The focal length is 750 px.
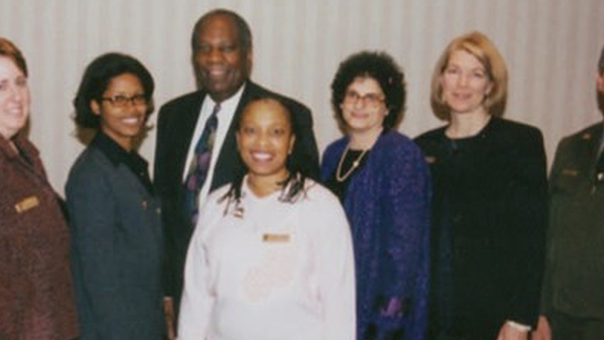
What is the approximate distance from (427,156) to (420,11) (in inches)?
57.4

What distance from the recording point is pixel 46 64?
362 centimetres

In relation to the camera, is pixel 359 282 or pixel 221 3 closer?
pixel 359 282

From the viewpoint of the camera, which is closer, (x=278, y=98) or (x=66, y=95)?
(x=278, y=98)

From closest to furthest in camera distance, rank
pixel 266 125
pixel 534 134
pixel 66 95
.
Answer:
pixel 266 125
pixel 534 134
pixel 66 95

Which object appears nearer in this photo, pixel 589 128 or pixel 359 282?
pixel 359 282

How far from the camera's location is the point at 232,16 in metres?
2.91

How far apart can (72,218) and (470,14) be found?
2.48 meters

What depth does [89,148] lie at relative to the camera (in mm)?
2326

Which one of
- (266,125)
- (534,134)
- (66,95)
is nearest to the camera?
(266,125)

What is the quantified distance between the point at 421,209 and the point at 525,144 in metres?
0.46

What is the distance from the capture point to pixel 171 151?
287 cm

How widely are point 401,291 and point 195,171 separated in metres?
0.92

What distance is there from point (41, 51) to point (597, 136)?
8.25 feet

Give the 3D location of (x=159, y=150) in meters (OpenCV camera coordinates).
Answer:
(-0.56, -0.08, 2.92)

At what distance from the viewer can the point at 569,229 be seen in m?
2.66

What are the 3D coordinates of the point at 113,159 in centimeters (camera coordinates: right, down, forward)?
(-59, -3, 230)

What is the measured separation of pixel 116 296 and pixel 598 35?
116 inches

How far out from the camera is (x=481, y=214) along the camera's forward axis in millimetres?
2482

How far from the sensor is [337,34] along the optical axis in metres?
3.83

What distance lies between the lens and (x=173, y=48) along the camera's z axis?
3.70m

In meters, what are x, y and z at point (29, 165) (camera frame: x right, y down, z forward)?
(-0.78, -0.01, 2.09)

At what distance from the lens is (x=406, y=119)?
155 inches
